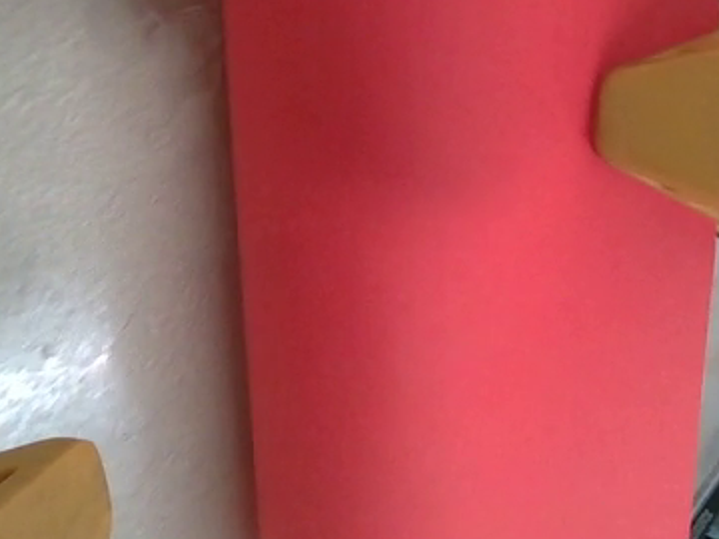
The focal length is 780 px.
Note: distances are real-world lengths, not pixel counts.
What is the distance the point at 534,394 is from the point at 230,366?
57 mm

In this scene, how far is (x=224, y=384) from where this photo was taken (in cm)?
15.4

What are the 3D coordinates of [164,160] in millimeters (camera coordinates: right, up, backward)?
(-32, 18, -129)

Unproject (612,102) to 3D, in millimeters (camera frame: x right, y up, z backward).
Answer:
(43, 28, -128)

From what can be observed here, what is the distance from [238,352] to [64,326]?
3.8 cm

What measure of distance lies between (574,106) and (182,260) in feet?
0.237

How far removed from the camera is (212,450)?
15.6 cm

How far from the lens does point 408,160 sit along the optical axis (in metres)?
0.119

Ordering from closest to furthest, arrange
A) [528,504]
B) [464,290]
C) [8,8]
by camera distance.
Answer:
[8,8]
[464,290]
[528,504]

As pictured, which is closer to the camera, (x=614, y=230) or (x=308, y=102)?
(x=308, y=102)

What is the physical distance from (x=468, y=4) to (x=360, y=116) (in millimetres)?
23

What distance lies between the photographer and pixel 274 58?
117mm

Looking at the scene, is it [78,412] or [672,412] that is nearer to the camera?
[78,412]

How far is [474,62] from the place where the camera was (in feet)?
0.381

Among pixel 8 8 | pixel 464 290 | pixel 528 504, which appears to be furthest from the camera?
pixel 528 504

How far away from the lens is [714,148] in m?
0.121

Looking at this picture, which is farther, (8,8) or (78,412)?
(78,412)

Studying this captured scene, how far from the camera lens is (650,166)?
12.7cm

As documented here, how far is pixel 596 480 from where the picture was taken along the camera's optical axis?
0.155 metres

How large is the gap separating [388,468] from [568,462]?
0.037 meters

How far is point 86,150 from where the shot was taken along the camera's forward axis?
118 millimetres

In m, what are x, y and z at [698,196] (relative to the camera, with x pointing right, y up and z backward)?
(0.056, 0.012, -0.125)

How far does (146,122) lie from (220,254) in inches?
1.16
